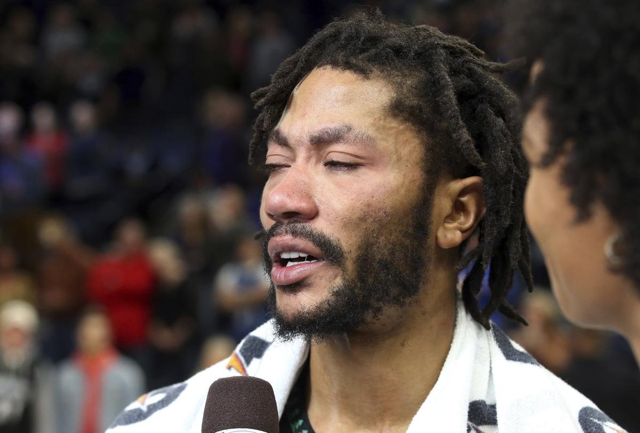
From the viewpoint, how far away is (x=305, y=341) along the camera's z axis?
18.1ft

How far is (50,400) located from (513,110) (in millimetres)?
9926

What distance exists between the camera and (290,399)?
560cm

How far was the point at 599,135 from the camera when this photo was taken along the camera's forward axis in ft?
10.9

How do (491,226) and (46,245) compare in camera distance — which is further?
(46,245)

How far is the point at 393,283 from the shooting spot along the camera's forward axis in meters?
5.13

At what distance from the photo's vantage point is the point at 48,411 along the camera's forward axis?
14.7 meters

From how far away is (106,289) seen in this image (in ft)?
54.3

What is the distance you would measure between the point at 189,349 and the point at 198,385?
10.7m

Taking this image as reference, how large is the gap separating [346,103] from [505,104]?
54cm

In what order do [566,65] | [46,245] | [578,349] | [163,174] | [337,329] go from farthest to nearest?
[163,174]
[46,245]
[578,349]
[337,329]
[566,65]

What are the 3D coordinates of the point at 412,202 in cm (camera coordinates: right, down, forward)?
(26, -4, 517)

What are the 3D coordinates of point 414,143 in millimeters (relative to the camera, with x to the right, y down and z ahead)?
(266, -205, 5207)

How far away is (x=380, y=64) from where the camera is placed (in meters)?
5.32

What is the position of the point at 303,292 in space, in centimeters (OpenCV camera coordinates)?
(-5, 21, 502)

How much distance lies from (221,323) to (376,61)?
10745 mm

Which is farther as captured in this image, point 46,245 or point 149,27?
point 149,27

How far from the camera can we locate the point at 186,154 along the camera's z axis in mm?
22500

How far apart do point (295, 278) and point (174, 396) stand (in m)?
0.77

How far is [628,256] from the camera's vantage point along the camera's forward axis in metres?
3.40

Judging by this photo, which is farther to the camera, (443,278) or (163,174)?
(163,174)

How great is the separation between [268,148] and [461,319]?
0.80m

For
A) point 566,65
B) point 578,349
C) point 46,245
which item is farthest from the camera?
point 46,245
